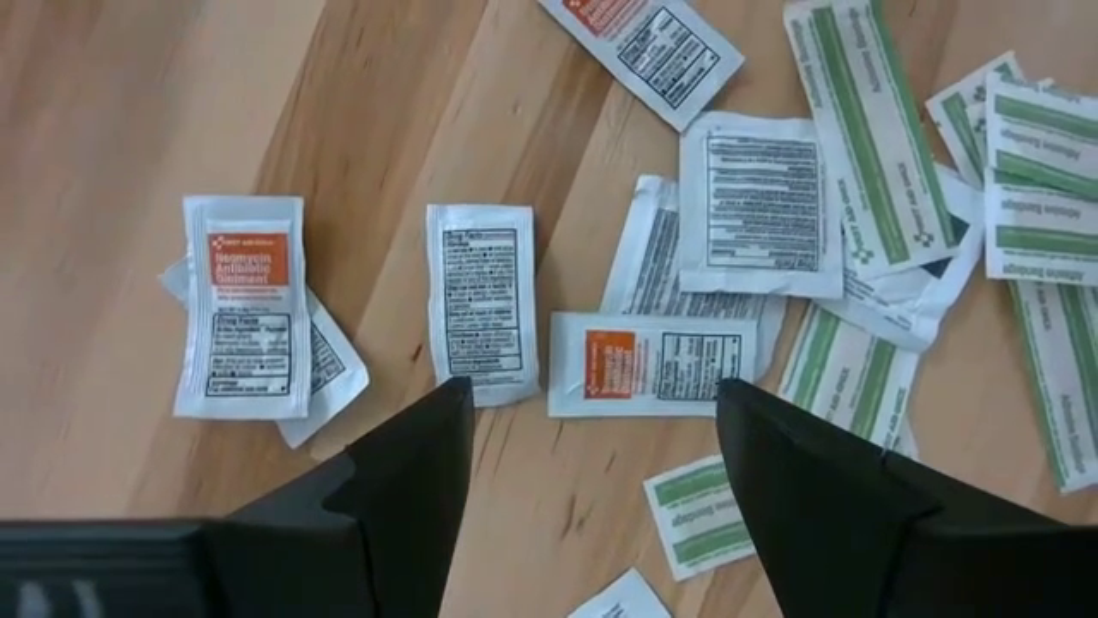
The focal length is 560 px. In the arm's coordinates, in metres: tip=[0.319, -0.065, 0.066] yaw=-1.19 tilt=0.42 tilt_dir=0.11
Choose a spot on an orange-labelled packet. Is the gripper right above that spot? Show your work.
Orange-labelled packet: pixel (652, 364)
Going straight down, the gripper lands at: (563, 389)
Gap right in the picture ≈ 0.028 m
Gap up in the picture ≈ 0.007 m
Picture right, in the arm's axes = (cos(yaw), sin(yaw)) = (cos(-1.19), sin(-1.19)) = (0.372, -0.928)
Picture up, in the arm's axes = (-sin(yaw), cos(yaw)) = (0.928, 0.372)
Move = gap right * picture right + gap up * picture up = 0.028 * (0.372, -0.928) + 0.007 * (0.928, 0.372) = (0.017, -0.023) m
Goal = tip + move = (0.319, -0.065) + (0.017, -0.023) = (0.336, -0.088) m
Distance to move = sqrt(0.017^2 + (-0.023)^2) = 0.029 m
Lined up (within 0.02 m)? 0.029 >= 0.02, so no
